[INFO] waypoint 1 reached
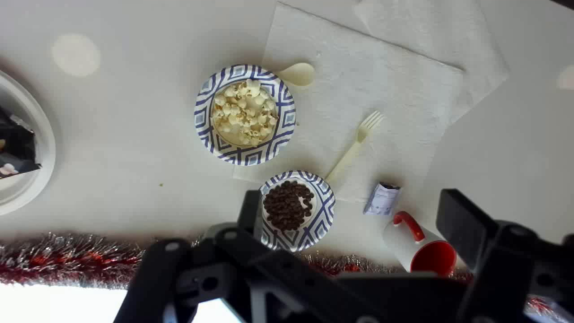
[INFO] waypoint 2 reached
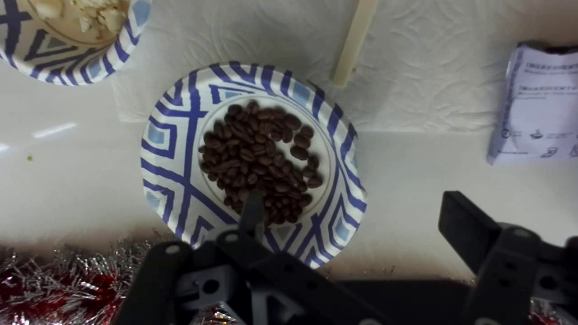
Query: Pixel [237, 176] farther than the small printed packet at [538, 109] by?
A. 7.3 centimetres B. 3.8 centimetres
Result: A. 7.3 centimetres
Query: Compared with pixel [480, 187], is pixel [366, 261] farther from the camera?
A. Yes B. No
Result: A. Yes
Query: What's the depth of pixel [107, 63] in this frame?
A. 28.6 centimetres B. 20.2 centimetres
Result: B. 20.2 centimetres
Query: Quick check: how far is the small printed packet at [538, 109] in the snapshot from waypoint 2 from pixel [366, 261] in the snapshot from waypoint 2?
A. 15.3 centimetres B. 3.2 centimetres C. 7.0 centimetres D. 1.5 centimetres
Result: A. 15.3 centimetres
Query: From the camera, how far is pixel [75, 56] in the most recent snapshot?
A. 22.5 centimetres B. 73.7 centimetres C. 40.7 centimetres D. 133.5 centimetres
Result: A. 22.5 centimetres
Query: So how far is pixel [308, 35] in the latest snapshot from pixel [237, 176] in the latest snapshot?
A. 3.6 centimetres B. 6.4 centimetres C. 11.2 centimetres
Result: C. 11.2 centimetres
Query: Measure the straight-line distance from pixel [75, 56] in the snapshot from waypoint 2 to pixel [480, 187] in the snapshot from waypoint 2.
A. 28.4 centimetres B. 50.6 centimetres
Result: A. 28.4 centimetres
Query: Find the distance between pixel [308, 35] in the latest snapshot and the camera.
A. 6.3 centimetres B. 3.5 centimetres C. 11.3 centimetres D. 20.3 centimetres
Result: D. 20.3 centimetres
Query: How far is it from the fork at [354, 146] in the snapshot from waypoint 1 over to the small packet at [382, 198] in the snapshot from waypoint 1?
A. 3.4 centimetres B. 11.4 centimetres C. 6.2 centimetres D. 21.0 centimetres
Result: B. 11.4 centimetres
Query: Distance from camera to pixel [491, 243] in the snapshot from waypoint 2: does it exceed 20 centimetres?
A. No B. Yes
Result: A. No
